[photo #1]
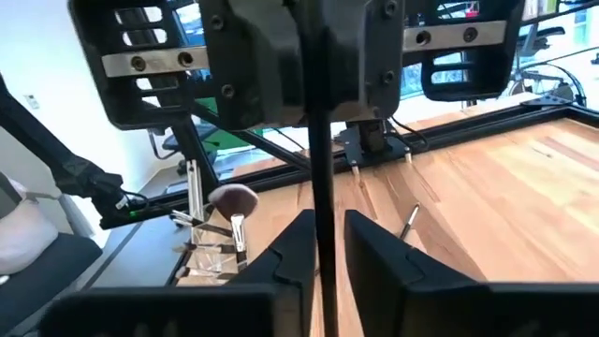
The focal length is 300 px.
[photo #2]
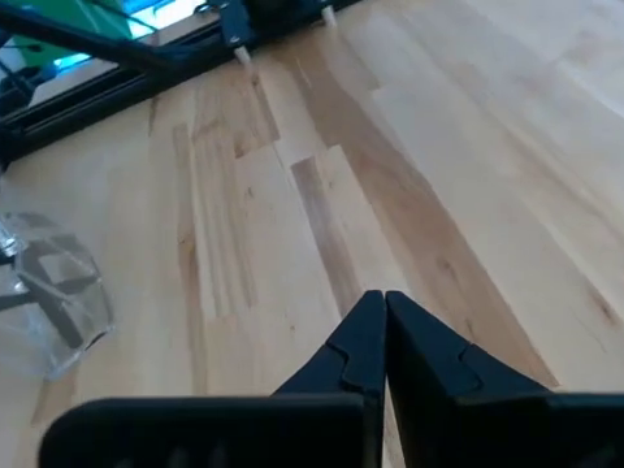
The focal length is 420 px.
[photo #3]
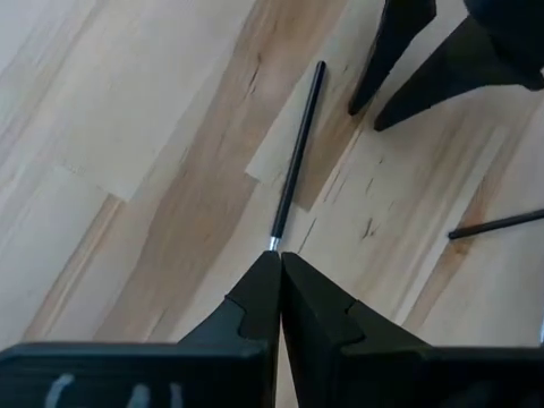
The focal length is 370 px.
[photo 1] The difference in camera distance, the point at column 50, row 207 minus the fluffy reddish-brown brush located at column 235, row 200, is 100 cm.
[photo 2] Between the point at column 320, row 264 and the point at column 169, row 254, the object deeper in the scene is the point at column 169, row 254.
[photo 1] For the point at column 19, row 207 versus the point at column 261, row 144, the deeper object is the point at column 19, row 207.
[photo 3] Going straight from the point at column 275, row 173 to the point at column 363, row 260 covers 7 cm.
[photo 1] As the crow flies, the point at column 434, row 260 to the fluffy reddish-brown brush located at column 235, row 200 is 32 cm.
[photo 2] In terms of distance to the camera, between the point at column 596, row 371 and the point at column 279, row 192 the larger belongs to the point at column 279, row 192.
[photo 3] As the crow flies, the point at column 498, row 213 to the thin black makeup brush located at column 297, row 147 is 14 cm.
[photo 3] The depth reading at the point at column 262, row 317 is 7 cm.
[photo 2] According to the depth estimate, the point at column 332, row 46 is 44 cm from the camera.
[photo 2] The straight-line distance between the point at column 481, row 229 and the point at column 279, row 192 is 16 cm.
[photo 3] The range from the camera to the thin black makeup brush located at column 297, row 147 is 21 cm.
